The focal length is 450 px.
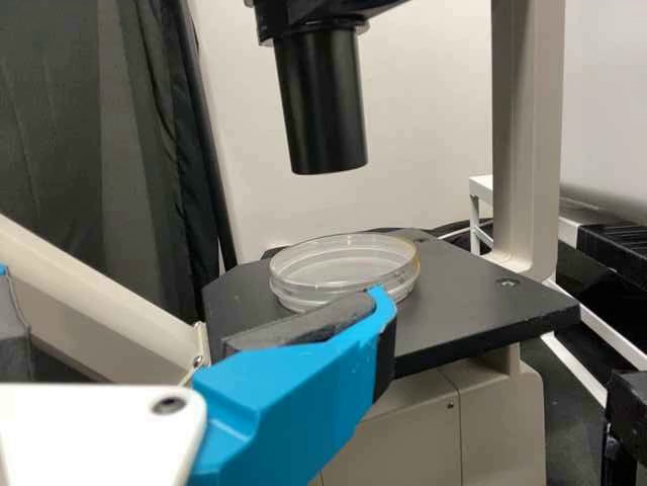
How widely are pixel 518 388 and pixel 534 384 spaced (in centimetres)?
1.3

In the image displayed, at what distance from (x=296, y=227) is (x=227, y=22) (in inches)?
19.05

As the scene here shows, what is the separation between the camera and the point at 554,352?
1.735 feet

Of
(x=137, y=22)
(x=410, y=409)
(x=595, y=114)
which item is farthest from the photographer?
(x=137, y=22)

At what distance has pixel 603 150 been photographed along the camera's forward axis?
1.281 ft

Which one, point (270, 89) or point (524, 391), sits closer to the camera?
point (524, 391)

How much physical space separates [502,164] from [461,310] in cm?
12.9

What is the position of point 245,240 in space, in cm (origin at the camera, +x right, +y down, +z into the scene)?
(-18.6, 0.2, 112.7)

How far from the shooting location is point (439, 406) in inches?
10.83

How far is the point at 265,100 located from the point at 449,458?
2.985 feet

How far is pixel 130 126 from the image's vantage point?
0.857m

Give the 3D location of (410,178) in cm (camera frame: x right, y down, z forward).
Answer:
(22.4, -14.9, 112.1)

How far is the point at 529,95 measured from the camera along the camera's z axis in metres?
0.292

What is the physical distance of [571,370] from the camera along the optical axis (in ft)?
1.615

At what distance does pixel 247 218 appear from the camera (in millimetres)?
1114

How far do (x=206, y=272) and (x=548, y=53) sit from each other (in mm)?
902

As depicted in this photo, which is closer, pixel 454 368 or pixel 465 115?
pixel 454 368

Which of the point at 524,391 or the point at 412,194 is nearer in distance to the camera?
the point at 524,391

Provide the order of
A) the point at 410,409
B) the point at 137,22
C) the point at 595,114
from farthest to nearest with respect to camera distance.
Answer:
the point at 137,22 → the point at 595,114 → the point at 410,409

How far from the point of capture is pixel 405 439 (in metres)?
0.274

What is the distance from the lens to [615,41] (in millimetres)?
355

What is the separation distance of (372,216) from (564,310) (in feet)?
2.976

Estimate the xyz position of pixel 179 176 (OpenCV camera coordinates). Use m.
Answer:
(-0.312, -0.139, 1.012)
